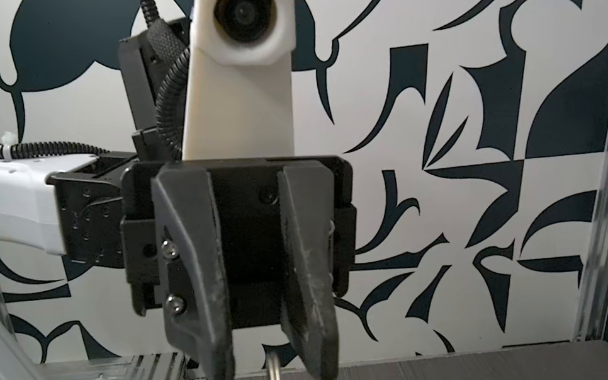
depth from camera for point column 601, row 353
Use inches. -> 27.8 in
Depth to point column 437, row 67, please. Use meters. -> 0.641 m
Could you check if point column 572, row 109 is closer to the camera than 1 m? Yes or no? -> Yes
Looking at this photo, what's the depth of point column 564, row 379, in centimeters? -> 65.5 cm
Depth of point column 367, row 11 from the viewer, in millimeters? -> 608 mm
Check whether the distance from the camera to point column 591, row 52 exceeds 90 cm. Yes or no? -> No
